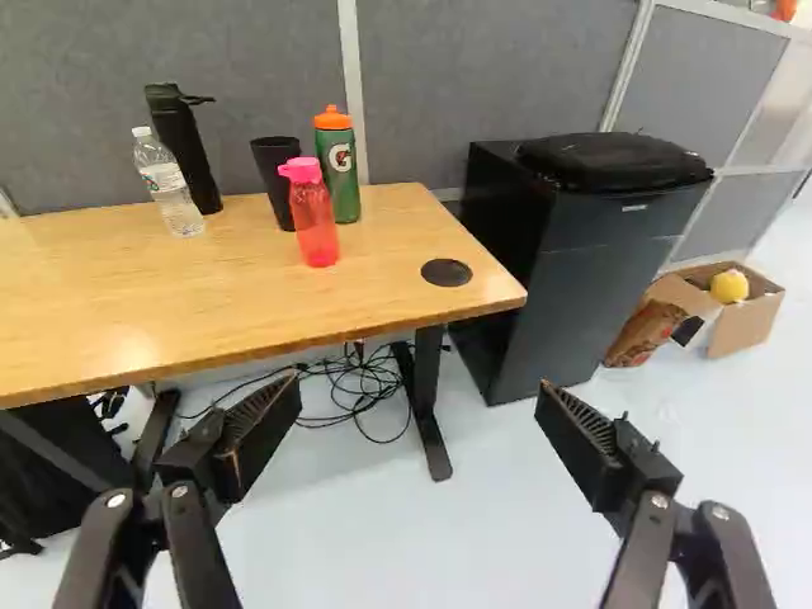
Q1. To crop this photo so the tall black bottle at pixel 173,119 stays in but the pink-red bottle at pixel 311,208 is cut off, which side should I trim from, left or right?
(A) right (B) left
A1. A

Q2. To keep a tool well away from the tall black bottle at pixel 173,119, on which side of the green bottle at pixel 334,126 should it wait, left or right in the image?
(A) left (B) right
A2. B

